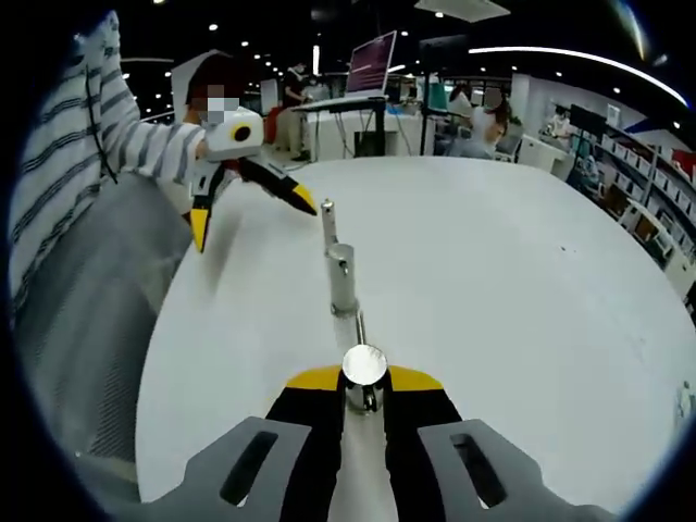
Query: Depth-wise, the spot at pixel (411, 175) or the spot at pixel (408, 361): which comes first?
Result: the spot at pixel (408, 361)
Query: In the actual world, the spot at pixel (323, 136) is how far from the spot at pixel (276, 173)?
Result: 182.1 cm
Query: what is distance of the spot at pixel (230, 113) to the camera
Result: 19.7 cm
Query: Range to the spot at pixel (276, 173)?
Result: 27.9 cm
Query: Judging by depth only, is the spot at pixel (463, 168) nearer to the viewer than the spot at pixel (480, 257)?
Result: no
